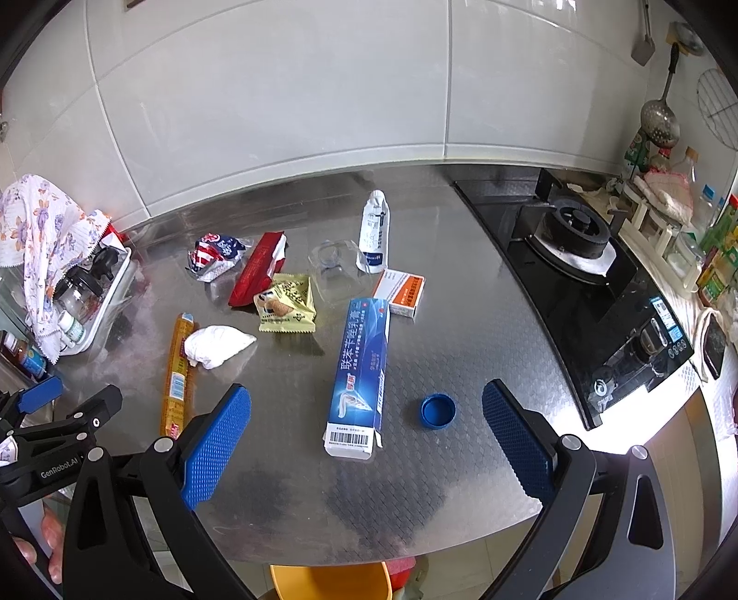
How far away from the viewer does the blue toothpaste box located at x=360, y=376 sit?
About 24.4cm
I want to know how far pixel x=389, y=160 is from the camera.
About 45.6cm
From the camera's point of view, how much farther is the white tube located at x=375, y=233 than the blue bottle cap located at x=438, y=410?
About 15.8cm
Straight-line distance, pixel x=335, y=534 to the black stove located at x=576, y=240?
About 45.9cm
Which one is farther, camera-wise: pixel x=321, y=378 or the black stove located at x=576, y=240?
The black stove located at x=576, y=240
From where this photo was taken, how far away is pixel x=206, y=353?
About 25.8cm
Let me know the depth of pixel x=605, y=359.
About 24.4cm
Find the distance between pixel x=277, y=72 and the camera.
About 30.1cm
